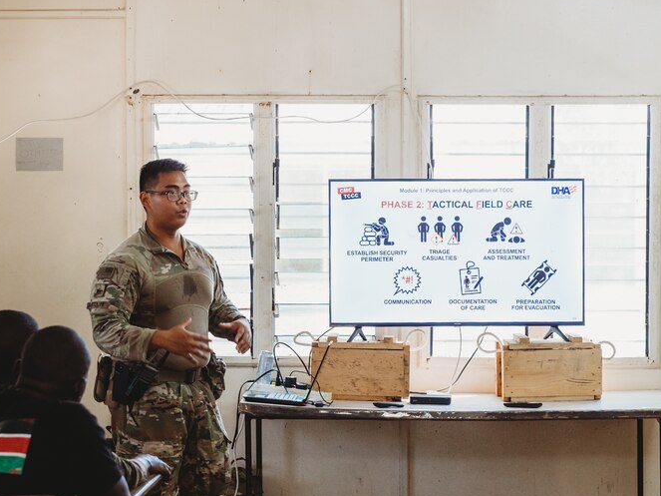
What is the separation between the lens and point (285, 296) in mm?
4667

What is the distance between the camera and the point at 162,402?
12.3ft

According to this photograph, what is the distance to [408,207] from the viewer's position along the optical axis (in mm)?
4349

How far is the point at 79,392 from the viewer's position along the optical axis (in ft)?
8.16

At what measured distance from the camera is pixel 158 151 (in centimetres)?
471

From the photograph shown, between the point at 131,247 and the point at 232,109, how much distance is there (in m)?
1.11

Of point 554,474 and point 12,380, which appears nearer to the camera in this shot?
point 12,380

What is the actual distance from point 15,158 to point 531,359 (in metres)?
2.63

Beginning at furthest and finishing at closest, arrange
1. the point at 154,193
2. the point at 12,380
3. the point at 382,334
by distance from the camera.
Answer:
the point at 382,334
the point at 154,193
the point at 12,380

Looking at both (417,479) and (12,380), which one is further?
(417,479)

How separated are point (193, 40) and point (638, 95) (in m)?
2.16

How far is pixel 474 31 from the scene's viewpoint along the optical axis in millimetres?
4611

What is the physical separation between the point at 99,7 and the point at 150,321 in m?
1.71

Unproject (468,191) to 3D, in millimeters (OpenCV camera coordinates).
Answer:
(629, -260, 4348)

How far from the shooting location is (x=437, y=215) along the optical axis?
4.34 meters

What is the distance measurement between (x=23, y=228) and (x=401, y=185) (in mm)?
1844

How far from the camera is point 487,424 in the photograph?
180 inches

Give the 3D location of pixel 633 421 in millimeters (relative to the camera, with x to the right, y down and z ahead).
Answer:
(1469, 841, 4519)

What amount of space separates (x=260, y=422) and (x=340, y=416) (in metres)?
0.47

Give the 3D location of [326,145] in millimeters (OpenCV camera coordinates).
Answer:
(-17, -498, 4683)

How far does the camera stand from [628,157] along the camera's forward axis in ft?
15.0

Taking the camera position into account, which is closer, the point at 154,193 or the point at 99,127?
the point at 154,193

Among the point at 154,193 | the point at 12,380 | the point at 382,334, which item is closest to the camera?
the point at 12,380
